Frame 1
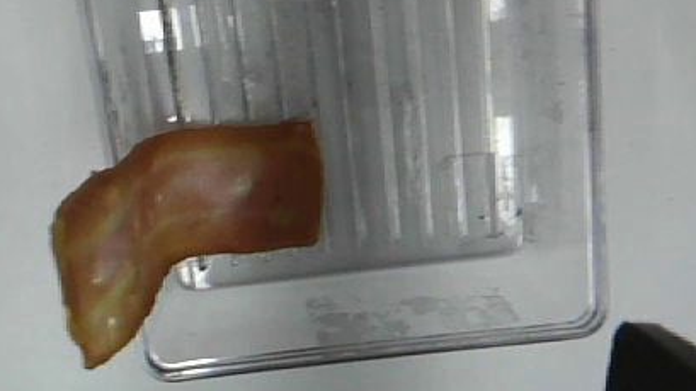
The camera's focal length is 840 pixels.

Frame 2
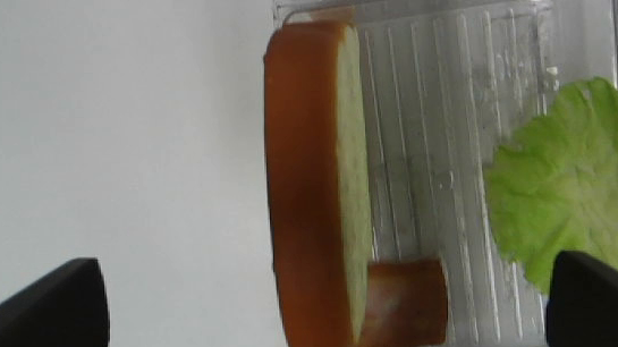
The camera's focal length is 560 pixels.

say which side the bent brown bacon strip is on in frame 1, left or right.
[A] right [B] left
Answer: B
